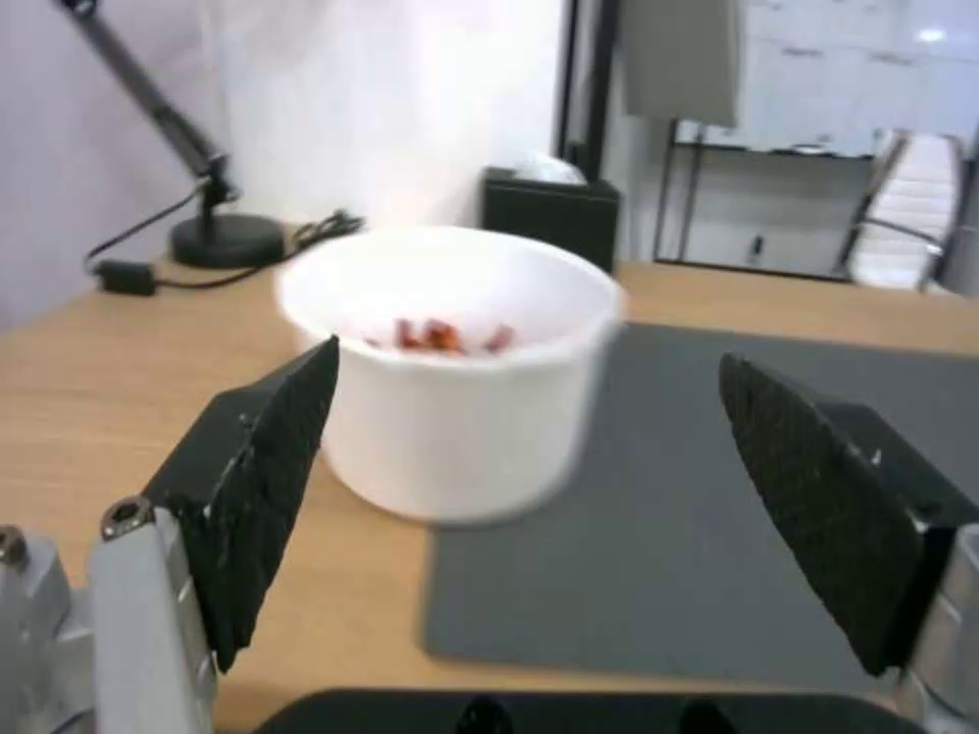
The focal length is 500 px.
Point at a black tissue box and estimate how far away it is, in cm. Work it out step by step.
Position in the image: (572, 217)
Opposite edges: (480, 211), (616, 228)
Apparent span = √((616 − 480)² + (228 − 211)²) = 137 px
Physical span ≈ 19.0 cm
Distance from the camera = focal length × physical span ÷ apparent span = 500 × 19.0 ÷ 137 = 69.3 cm
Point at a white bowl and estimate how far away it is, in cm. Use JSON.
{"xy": [444, 439], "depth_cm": 28.4}
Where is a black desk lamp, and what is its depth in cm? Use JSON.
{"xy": [212, 241], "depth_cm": 64.3}
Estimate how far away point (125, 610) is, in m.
0.06
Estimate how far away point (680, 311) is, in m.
0.64
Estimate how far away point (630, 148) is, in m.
2.95
